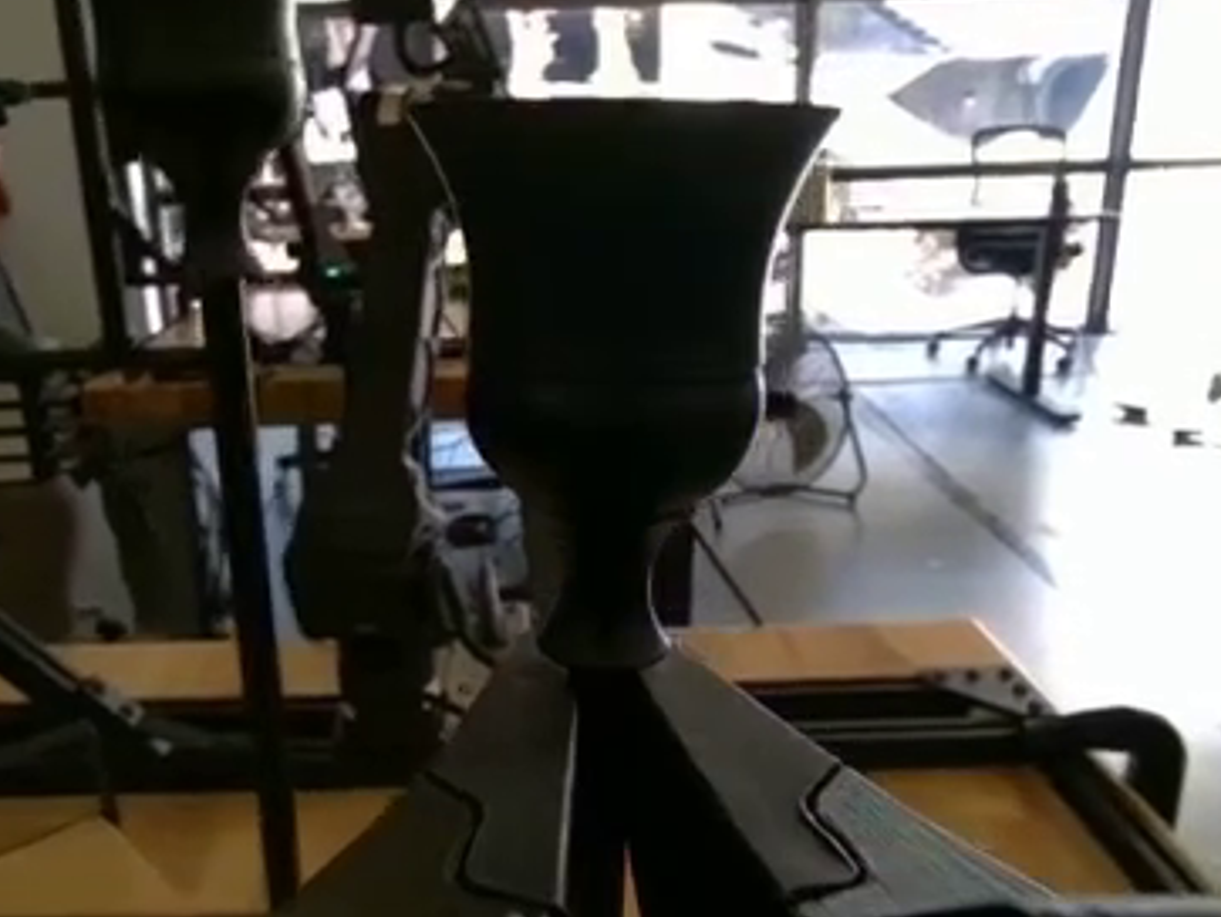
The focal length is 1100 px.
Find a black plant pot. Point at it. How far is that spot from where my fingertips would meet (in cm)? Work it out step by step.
Where the fingertips would meet: at (616, 689), depth ≈ 10.9 cm
Black plant pot: at (625, 193), depth ≈ 8.9 cm
Forward = object depth - fingertip depth = 8.9 - 10.9 = -2.0 cm
Right of the fingertips ≈ -0.1 cm
Down from the fingertips ≈ -4.3 cm
Distance = √(forward² + right² + down²) = √((-2.0)² + (-0.1)² + (-4.3)²) = 4.7 cm
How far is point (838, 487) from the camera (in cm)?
352.9
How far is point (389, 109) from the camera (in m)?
0.63
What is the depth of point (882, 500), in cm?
342.2
